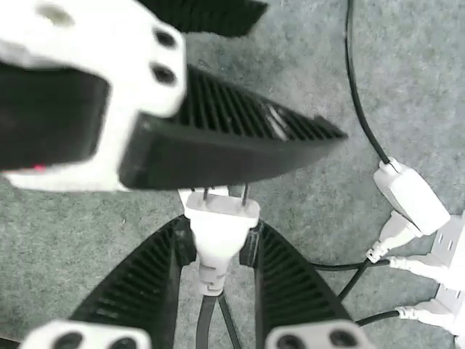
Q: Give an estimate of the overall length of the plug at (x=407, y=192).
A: 5.9 centimetres end to end.
